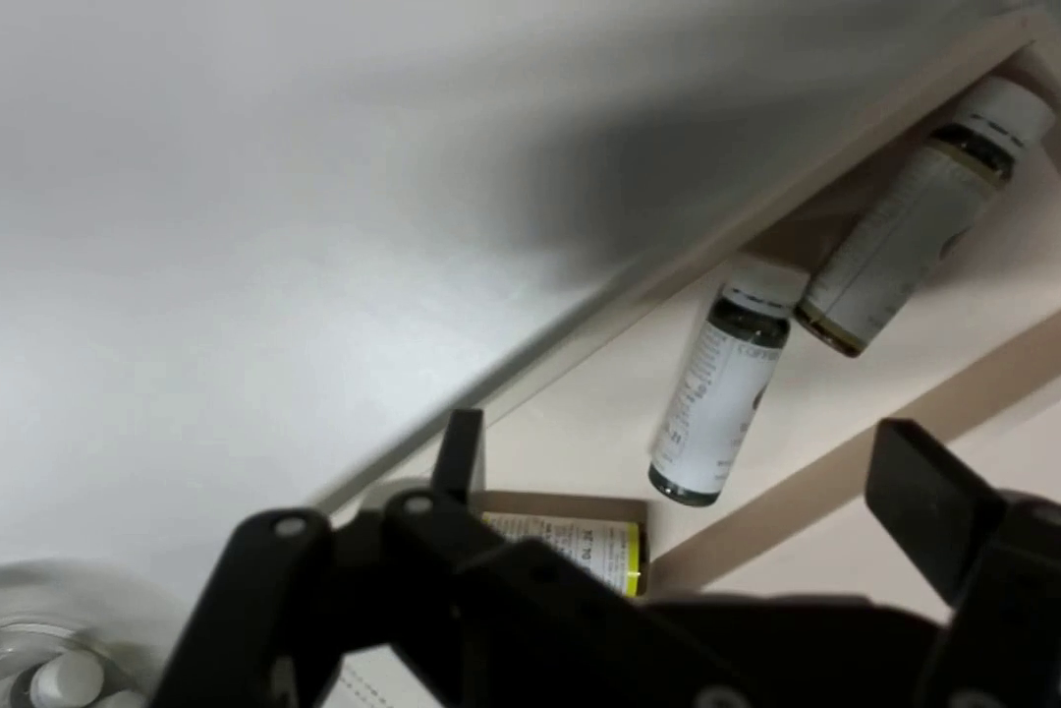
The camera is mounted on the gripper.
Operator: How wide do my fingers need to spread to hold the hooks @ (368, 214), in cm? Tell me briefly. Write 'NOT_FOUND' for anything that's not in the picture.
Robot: NOT_FOUND
